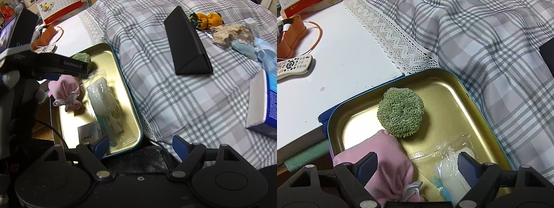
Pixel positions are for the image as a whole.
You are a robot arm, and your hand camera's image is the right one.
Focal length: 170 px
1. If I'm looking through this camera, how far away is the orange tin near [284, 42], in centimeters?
28.2 cm
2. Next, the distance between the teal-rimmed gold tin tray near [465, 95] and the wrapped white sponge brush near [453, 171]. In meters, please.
0.108 m
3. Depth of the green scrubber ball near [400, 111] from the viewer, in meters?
0.197 m
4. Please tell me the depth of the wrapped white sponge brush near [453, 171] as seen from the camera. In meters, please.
0.188 m
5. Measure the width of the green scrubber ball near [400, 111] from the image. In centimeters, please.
5.8 cm
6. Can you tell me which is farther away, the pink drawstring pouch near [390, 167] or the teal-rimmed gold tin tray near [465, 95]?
The teal-rimmed gold tin tray
